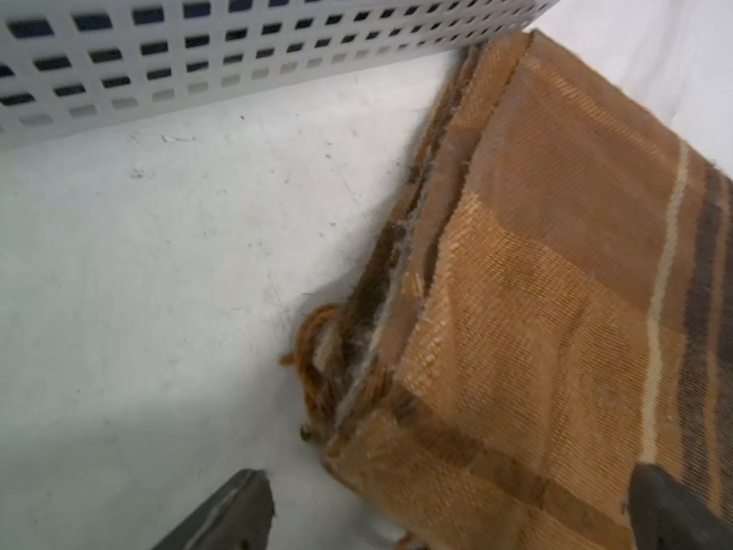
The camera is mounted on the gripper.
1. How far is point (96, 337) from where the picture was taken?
5.1 in
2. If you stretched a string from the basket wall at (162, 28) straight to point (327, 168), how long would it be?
2.7 in
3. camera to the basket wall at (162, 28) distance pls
4.2 in
